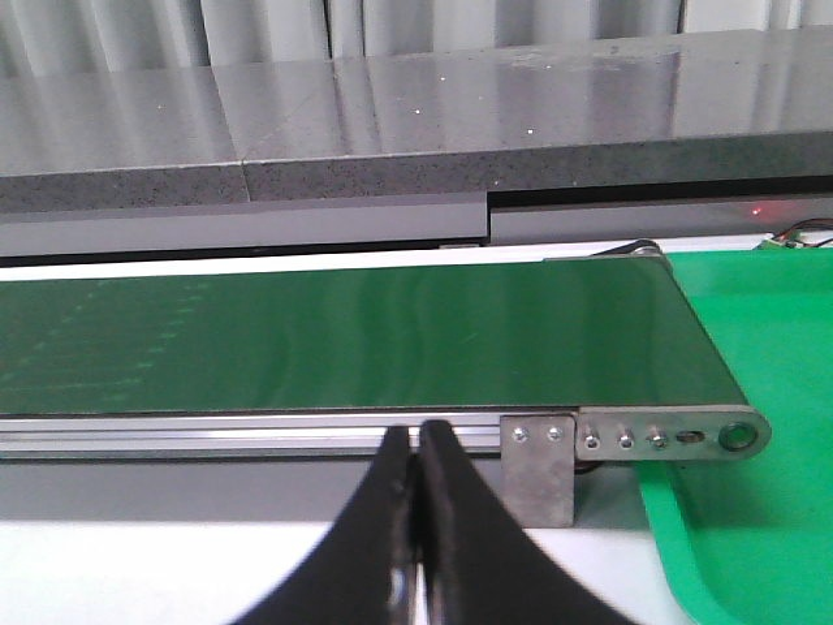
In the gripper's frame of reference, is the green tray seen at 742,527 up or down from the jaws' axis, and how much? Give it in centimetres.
13.7 cm down

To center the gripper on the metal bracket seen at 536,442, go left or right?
right

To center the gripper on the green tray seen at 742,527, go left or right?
right

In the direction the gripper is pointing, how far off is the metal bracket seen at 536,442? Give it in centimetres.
15.3 cm

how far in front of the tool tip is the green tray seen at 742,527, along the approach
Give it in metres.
0.150 m

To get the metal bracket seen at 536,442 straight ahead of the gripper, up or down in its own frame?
down

